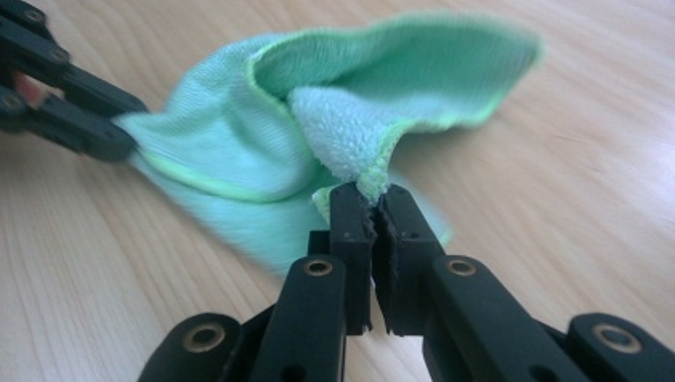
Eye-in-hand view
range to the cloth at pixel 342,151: 11 centimetres
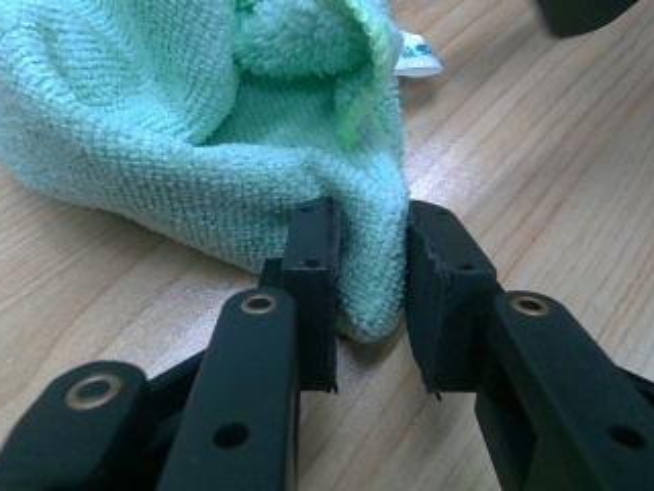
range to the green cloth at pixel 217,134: 12 centimetres
